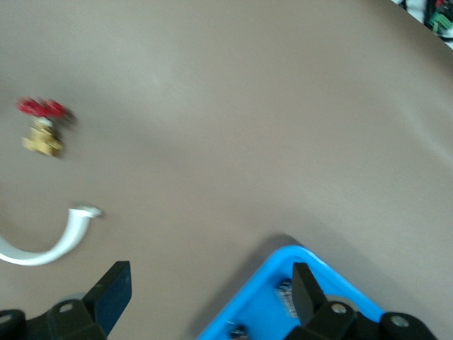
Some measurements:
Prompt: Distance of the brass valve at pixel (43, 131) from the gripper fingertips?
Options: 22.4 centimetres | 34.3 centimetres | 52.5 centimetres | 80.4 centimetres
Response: 34.3 centimetres

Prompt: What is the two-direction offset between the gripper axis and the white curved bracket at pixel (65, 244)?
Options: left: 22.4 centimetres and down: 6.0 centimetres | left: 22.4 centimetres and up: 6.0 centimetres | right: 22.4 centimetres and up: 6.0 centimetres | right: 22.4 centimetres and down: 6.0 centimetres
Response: left: 22.4 centimetres and down: 6.0 centimetres

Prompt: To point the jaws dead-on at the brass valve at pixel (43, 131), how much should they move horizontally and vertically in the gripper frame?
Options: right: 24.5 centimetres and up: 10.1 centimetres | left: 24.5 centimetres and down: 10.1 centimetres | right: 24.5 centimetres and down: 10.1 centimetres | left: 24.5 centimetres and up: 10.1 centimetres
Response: left: 24.5 centimetres and up: 10.1 centimetres

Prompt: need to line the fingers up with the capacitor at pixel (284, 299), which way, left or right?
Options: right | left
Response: right

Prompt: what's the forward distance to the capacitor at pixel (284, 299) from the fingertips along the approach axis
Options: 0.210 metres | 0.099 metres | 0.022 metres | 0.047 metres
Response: 0.210 metres

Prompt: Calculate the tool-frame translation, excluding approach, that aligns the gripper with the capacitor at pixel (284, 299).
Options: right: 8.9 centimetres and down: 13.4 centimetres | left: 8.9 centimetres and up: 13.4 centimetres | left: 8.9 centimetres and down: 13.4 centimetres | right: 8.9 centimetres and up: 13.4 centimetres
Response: right: 8.9 centimetres and down: 13.4 centimetres

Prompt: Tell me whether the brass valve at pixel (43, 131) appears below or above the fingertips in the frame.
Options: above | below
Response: above

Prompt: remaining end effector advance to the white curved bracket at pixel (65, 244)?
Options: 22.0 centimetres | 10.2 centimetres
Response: 22.0 centimetres

